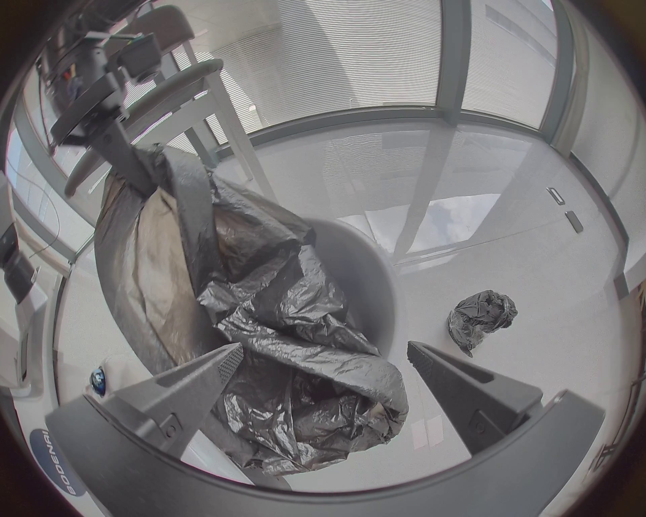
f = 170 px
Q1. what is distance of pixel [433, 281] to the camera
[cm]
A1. It's roughly 37.4 cm from the lens.

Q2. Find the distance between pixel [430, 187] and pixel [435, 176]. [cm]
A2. Around 8.4 cm, point to point.

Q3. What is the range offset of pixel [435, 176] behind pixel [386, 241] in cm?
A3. It's 9.5 cm farther away.

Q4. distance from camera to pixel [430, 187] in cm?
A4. Estimated at 52.0 cm.

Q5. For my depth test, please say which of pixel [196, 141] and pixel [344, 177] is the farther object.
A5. Probably pixel [196, 141].

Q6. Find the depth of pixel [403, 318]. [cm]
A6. Maybe 13.6 cm.

